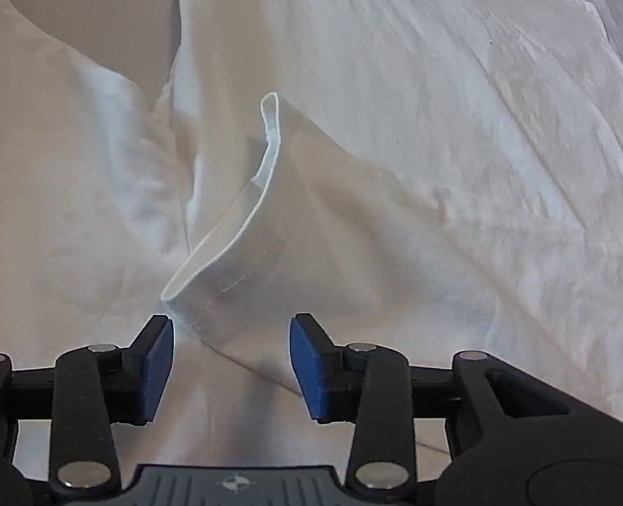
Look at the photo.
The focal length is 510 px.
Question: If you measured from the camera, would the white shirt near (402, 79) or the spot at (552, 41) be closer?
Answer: Closer: the white shirt near (402, 79)

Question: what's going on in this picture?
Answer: a black gripper with blue fingertips is open above some pale, wrinkled fabric with a hemmed opening sticking up.

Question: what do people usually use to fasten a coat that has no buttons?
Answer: a zip

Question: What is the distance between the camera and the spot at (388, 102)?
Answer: Roughly 283 millimetres.

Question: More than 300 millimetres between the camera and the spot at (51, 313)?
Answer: no

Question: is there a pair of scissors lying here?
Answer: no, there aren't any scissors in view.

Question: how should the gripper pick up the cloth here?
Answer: pinch it gently by the raised hemmed edge and lift slowly so it doesn't snag.

